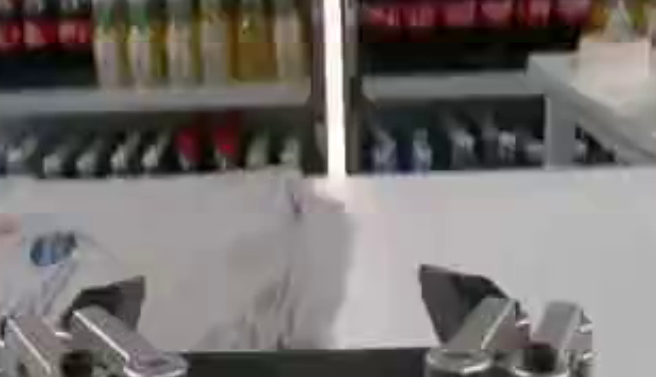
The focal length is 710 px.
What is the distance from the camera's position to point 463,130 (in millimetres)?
1484

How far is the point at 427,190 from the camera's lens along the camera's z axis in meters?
0.624

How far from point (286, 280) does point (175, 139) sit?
1.041 meters

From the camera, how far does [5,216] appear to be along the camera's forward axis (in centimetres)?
56.2

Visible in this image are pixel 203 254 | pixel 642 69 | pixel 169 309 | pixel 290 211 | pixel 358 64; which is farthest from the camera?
pixel 358 64

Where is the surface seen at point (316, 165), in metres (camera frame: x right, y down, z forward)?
(-0.026, -0.047, 1.399)

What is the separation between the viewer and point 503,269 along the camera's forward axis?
48.8 cm

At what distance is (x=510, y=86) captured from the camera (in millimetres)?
1359

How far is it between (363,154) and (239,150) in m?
0.253

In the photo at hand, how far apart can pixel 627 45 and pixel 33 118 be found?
4.112 feet

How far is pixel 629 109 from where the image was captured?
2.856ft

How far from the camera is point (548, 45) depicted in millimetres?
1378

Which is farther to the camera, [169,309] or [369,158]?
[369,158]

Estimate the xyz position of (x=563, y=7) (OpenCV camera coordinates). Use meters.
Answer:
(0.438, -0.340, 1.339)

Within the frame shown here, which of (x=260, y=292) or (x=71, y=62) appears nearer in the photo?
(x=260, y=292)

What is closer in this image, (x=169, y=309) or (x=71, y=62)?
(x=169, y=309)

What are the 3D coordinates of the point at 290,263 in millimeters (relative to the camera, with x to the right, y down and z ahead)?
(-27, 51, 493)

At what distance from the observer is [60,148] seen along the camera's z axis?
4.770 feet

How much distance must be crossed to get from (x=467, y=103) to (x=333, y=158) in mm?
422

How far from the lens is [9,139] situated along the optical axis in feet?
4.871

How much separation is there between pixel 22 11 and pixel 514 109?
104.6 cm

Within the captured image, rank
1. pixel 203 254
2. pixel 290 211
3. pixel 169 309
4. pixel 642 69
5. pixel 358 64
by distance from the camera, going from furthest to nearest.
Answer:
pixel 358 64, pixel 642 69, pixel 290 211, pixel 203 254, pixel 169 309

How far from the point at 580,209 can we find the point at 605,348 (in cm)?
19.9
